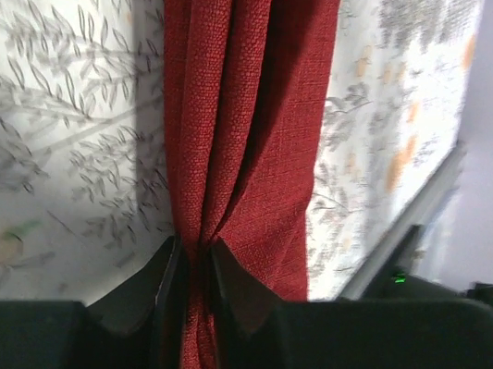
In gripper-forward terms, how far away is the red cloth @ (252, 12) from the tips? [inches] Number only. -> 1.4
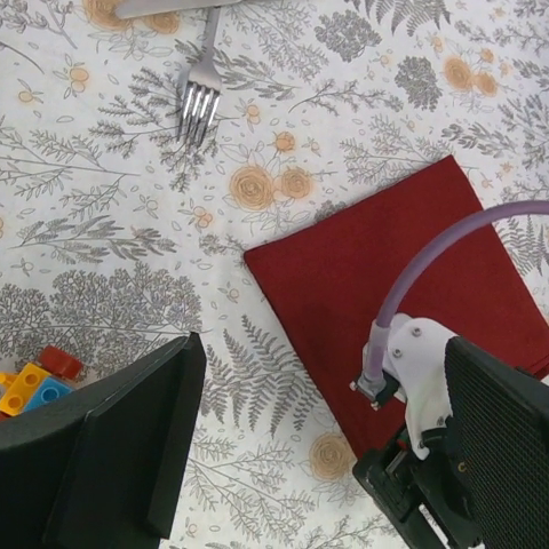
In gripper-forward terms, how far away is the fork @ (203, 82) from the tips? [inches] Number only. -> 12.3
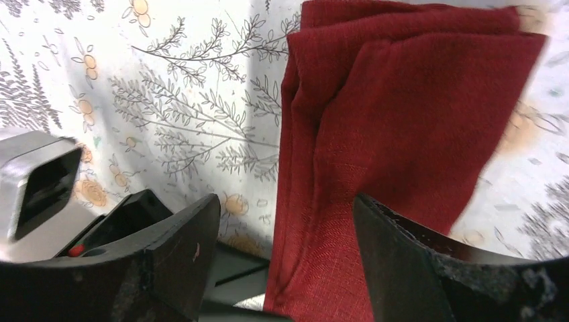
In gripper-forward terms, how far away is the red cloth @ (406, 75) from the tips? [inches] Number only. -> 1.1
